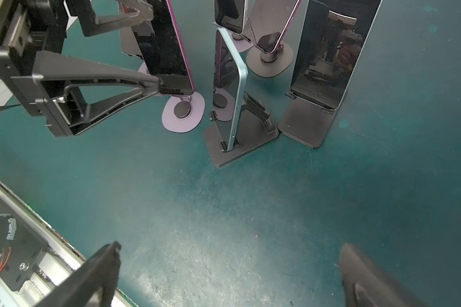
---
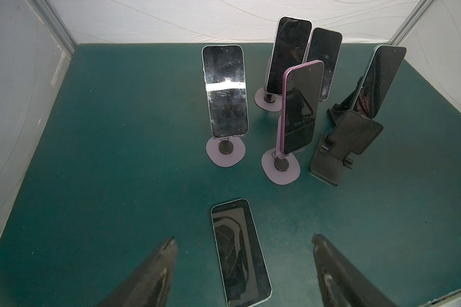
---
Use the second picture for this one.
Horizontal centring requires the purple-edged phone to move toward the left.
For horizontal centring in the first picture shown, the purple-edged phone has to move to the right.
